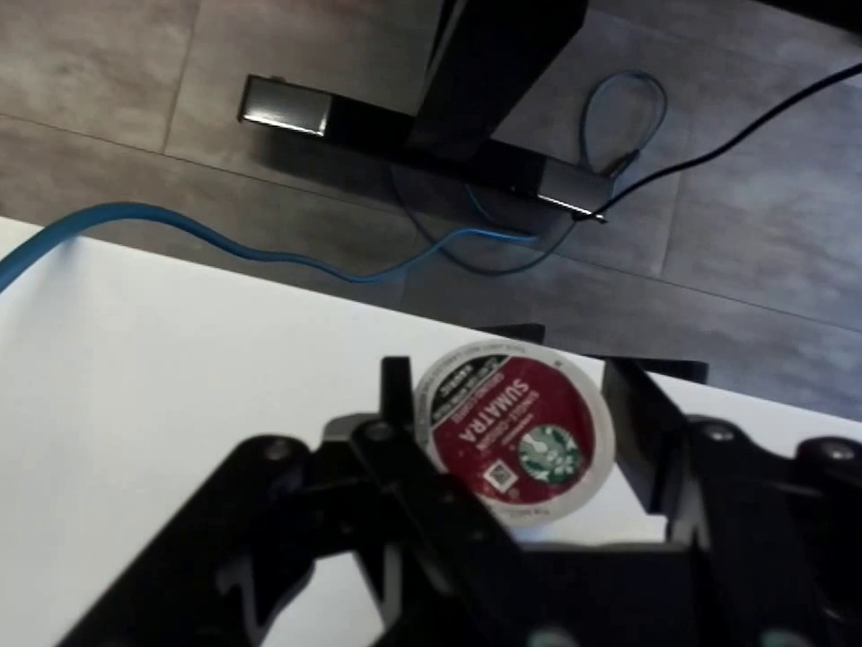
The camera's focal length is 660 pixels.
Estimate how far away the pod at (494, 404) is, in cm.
15.7
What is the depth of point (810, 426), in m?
0.324
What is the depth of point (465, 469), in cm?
15.1
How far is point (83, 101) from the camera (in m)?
1.200
